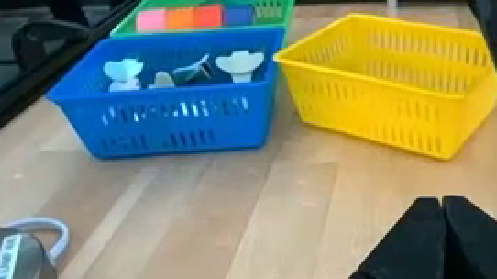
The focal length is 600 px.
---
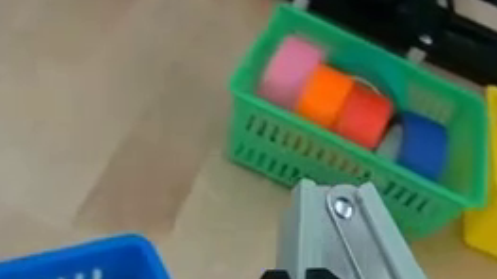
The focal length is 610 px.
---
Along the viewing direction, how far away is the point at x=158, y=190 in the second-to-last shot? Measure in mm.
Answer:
It's roughly 415 mm from the lens.
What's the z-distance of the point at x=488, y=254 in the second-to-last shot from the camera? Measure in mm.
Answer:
Its depth is about 76 mm.
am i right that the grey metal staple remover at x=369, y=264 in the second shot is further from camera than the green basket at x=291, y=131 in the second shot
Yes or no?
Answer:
no
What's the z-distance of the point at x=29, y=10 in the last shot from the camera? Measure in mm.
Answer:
408 mm, roughly.
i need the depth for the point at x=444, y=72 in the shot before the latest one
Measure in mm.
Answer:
478 mm from the camera.
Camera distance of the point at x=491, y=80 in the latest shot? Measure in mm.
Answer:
It's 536 mm away.
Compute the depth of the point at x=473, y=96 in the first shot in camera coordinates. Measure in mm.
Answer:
Close to 367 mm.
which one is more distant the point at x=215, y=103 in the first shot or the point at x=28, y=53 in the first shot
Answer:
The point at x=28, y=53 in the first shot is the more distant one.
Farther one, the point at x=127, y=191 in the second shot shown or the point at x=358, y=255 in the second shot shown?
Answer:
The point at x=127, y=191 in the second shot shown lies farther out.
